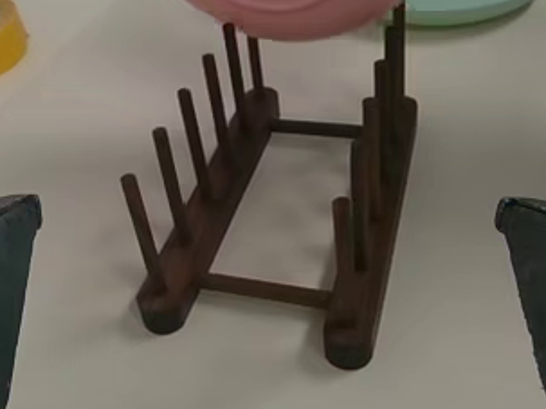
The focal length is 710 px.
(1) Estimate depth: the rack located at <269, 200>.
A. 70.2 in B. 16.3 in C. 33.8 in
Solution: B
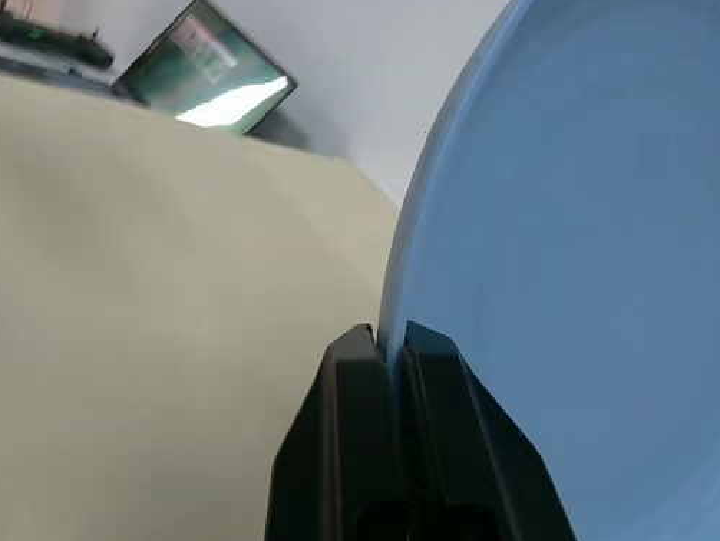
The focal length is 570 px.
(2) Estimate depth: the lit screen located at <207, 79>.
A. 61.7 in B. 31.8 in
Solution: B
